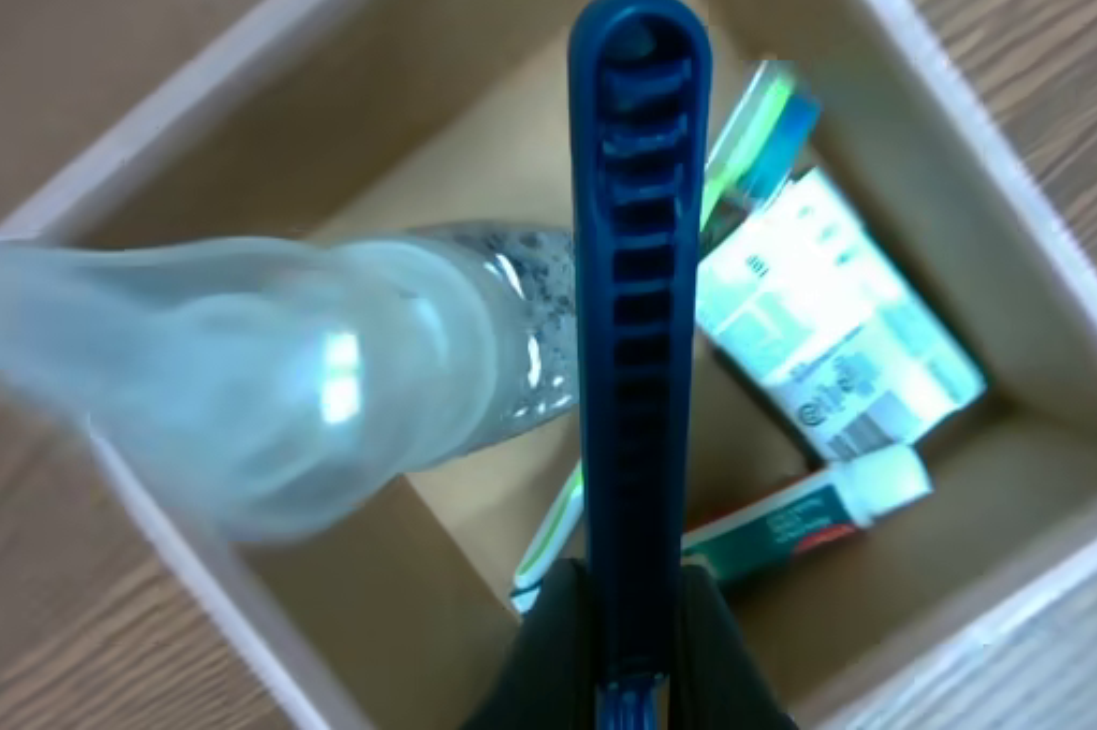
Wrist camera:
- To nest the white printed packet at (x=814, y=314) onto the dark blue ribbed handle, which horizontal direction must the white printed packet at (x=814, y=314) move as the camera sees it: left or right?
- Left.
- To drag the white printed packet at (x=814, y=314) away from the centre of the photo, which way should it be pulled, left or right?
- Right.
